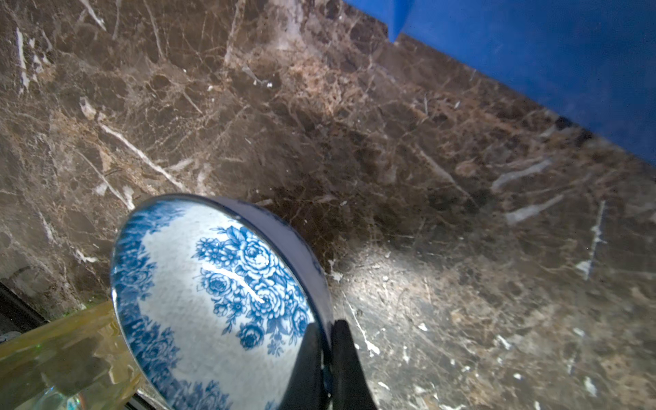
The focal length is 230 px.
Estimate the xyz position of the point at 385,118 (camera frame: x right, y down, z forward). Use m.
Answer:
(0.029, -0.039, 0.115)

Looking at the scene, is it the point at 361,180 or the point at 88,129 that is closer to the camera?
the point at 361,180

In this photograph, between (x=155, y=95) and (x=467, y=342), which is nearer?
(x=467, y=342)

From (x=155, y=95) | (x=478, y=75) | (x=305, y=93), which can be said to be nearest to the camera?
(x=478, y=75)

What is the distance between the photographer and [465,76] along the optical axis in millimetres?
102

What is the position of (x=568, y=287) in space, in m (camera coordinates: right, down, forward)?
(0.113, 0.037, 0.108)

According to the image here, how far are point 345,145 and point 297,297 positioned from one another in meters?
0.085

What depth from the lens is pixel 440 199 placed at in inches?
4.55

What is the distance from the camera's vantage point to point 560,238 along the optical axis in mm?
105

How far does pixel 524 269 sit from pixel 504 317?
2.6 cm

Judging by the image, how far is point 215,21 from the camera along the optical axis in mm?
130

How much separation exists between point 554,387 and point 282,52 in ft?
0.713

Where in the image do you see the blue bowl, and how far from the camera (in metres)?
(213, 301), 0.144 metres

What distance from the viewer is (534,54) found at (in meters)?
0.090

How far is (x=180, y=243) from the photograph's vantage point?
12.6 cm

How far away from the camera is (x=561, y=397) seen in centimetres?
11.8

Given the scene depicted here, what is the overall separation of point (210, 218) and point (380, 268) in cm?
9.7

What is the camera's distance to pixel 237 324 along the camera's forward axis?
14.5 cm
